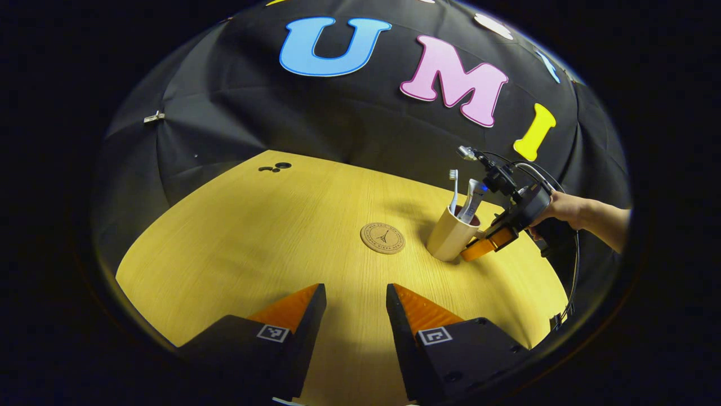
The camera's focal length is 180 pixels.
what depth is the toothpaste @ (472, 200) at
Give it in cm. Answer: About 29.1 cm.
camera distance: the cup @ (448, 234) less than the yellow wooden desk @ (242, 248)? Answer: No.
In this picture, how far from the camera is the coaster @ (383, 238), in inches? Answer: About 13.4 in.
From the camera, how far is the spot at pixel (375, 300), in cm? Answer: About 21.9 cm.
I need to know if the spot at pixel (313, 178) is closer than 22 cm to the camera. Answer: No.
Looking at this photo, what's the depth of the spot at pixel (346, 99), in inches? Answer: About 18.1 in.
